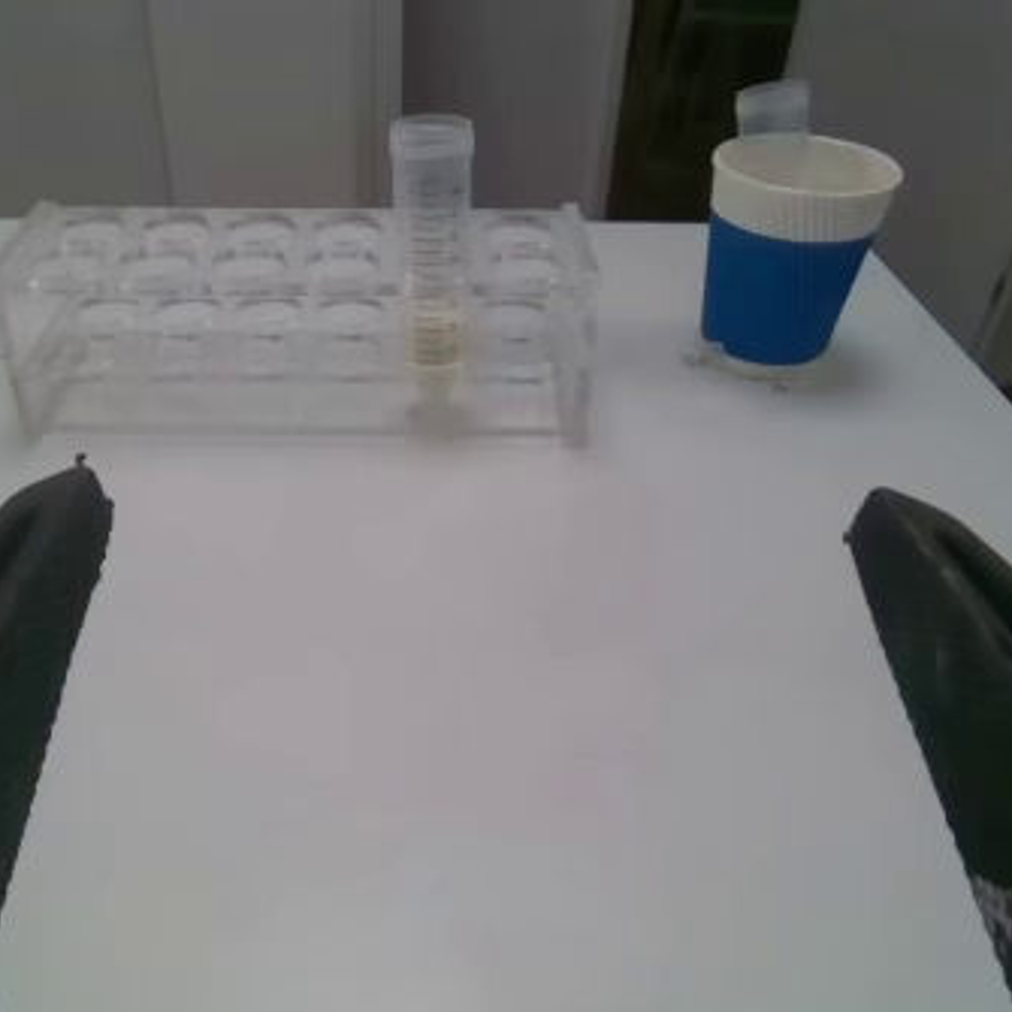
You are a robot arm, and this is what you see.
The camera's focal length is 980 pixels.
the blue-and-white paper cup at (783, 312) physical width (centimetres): 6
